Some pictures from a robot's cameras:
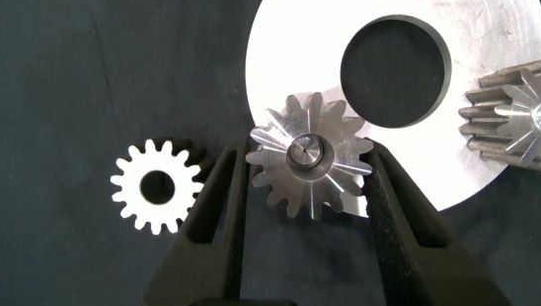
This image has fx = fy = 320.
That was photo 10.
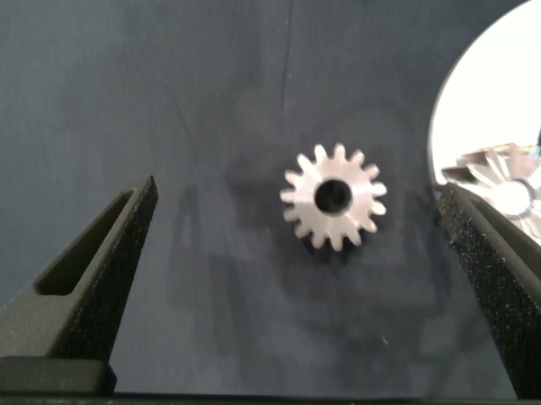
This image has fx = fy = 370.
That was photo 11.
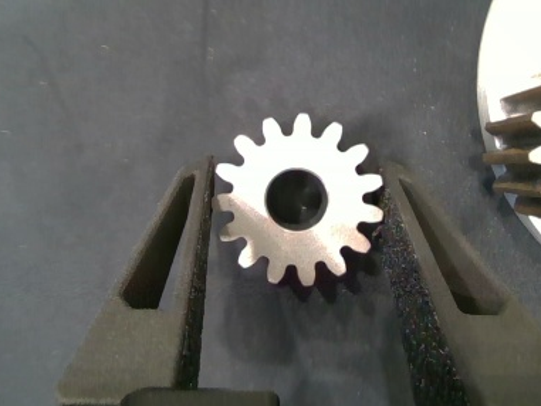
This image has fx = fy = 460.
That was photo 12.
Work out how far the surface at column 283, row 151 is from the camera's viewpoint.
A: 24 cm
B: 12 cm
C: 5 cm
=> B: 12 cm
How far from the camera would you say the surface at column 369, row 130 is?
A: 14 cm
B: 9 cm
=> A: 14 cm
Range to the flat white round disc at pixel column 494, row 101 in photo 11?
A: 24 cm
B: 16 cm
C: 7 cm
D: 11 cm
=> B: 16 cm
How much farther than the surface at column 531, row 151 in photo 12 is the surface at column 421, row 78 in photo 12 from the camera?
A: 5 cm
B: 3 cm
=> B: 3 cm
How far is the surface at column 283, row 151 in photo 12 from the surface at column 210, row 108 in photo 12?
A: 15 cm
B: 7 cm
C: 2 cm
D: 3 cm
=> D: 3 cm
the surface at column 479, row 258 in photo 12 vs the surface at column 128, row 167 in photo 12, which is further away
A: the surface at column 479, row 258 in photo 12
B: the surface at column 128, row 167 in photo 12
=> B: the surface at column 128, row 167 in photo 12
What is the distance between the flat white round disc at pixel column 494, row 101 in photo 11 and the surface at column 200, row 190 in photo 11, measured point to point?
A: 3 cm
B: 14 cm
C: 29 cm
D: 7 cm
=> B: 14 cm
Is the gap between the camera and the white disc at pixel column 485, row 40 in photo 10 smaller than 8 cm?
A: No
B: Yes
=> A: No
